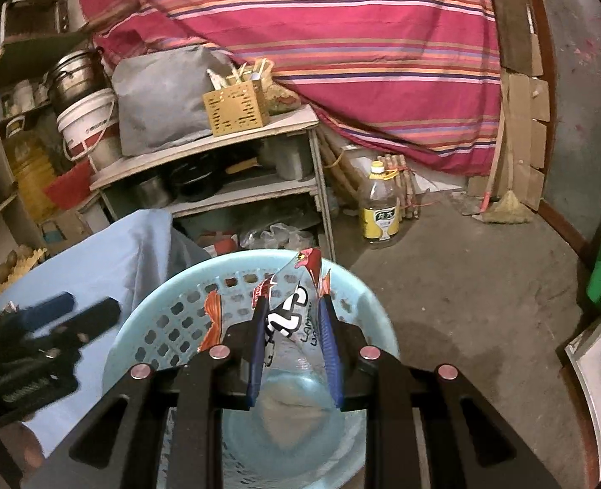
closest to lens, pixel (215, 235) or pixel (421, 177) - pixel (215, 235)
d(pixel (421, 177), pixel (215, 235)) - 101 centimeters
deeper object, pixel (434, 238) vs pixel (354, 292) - pixel (434, 238)
